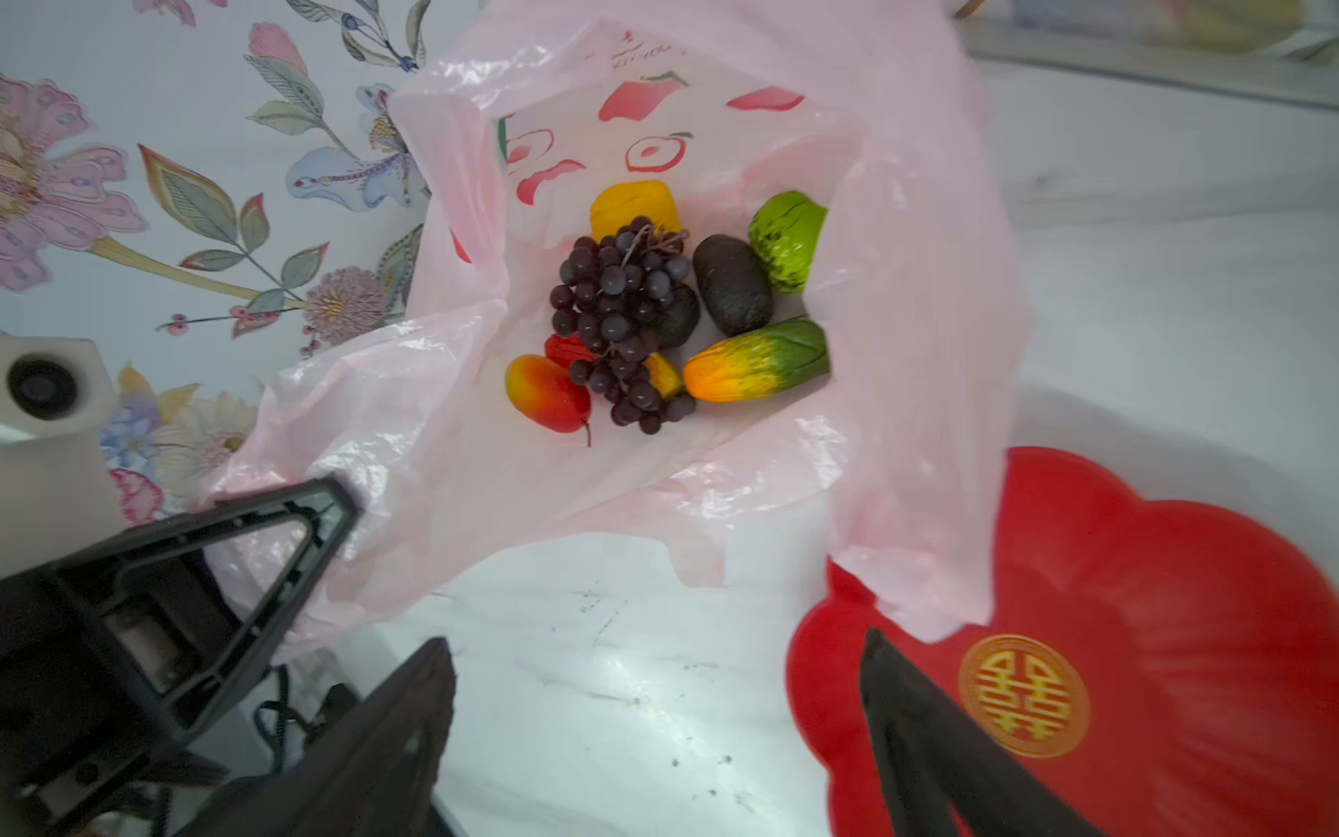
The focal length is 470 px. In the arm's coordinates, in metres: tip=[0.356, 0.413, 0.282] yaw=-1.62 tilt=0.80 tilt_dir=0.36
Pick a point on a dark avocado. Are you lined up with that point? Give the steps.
Dark avocado: pixel (732, 283)
Spot straight below the gripper: (787, 563)
Error right in the picture ~ -0.020 m
Error up in the picture ~ 0.185 m
Picture right, in the arm's axes = (cos(yaw), sin(yaw)) = (cos(-1.62), sin(-1.62)) = (-0.049, -0.999)
Picture up, in the arm's axes = (-sin(yaw), cos(yaw)) = (0.999, -0.049)
Move = error right * picture right + error up * picture up = -0.020 * (-0.049, -0.999) + 0.185 * (0.999, -0.049) = (0.186, 0.011) m
New position = tip + move = (0.356, 0.413) + (0.186, 0.011) = (0.542, 0.424) m
Distance to move = sqrt(0.186**2 + 0.011**2) = 0.186 m
Lined up (within 0.02 m)? 0.186 >= 0.02, so no
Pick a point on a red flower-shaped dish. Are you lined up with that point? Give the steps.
Red flower-shaped dish: pixel (1146, 672)
Spot straight below the gripper: (787, 563)
Error right in the picture ~ 0.186 m
Error up in the picture ~ -0.049 m
Picture right, in the arm's axes = (cos(yaw), sin(yaw)) = (cos(-1.62), sin(-1.62)) = (-0.049, -0.999)
Picture up, in the arm's axes = (-sin(yaw), cos(yaw)) = (0.999, -0.049)
Move = error right * picture right + error up * picture up = 0.186 * (-0.049, -0.999) + (-0.049) * (0.999, -0.049) = (-0.058, -0.183) m
New position = tip + move = (0.356, 0.413) + (-0.058, -0.183) = (0.298, 0.230) m
Distance to move = sqrt((-0.058)**2 + (-0.183)**2) = 0.192 m
Lined up (within 0.02 m)? 0.192 >= 0.02, so no
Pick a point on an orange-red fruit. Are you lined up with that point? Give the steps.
Orange-red fruit: pixel (546, 396)
Spot straight below the gripper: (787, 563)
Error right in the picture ~ -0.163 m
Error up in the picture ~ 0.115 m
Picture right, in the arm's axes = (cos(yaw), sin(yaw)) = (cos(-1.62), sin(-1.62)) = (-0.049, -0.999)
Picture up, in the arm's axes = (-sin(yaw), cos(yaw)) = (0.999, -0.049)
Move = error right * picture right + error up * picture up = -0.163 * (-0.049, -0.999) + 0.115 * (0.999, -0.049) = (0.123, 0.157) m
New position = tip + move = (0.356, 0.413) + (0.123, 0.157) = (0.479, 0.570) m
Distance to move = sqrt(0.123**2 + 0.157**2) = 0.199 m
Lined up (within 0.02 m)? 0.199 >= 0.02, so no
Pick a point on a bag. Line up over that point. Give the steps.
Bag: pixel (374, 420)
Spot straight below the gripper: (787, 563)
Error right in the picture ~ -0.110 m
Error up in the picture ~ 0.059 m
Picture right, in the arm's axes = (cos(yaw), sin(yaw)) = (cos(-1.62), sin(-1.62)) = (-0.049, -0.999)
Picture up, in the arm's axes = (-sin(yaw), cos(yaw)) = (0.999, -0.049)
Move = error right * picture right + error up * picture up = -0.110 * (-0.049, -0.999) + 0.059 * (0.999, -0.049) = (0.064, 0.107) m
New position = tip + move = (0.356, 0.413) + (0.064, 0.107) = (0.420, 0.520) m
Distance to move = sqrt(0.064**2 + 0.107**2) = 0.125 m
Lined up already (within 0.02 m)? 0.125 >= 0.02, so no
